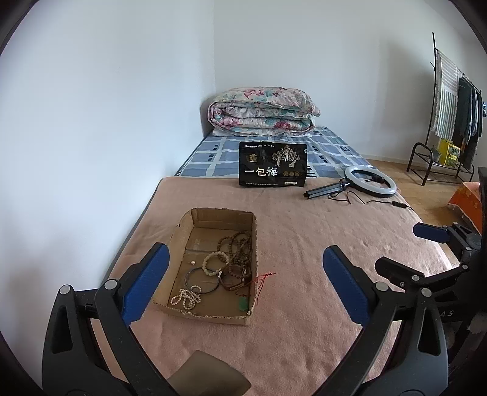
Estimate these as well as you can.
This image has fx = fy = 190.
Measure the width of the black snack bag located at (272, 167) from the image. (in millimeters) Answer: about 152 mm
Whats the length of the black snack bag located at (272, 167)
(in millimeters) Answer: about 238 mm
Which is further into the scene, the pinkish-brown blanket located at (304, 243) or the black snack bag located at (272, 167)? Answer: the black snack bag
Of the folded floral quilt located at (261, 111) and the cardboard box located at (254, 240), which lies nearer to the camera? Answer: the cardboard box
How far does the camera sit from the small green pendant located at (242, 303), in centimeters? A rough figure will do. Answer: about 30 cm
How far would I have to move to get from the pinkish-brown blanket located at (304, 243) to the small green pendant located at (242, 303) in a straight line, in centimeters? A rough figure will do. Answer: about 21 cm
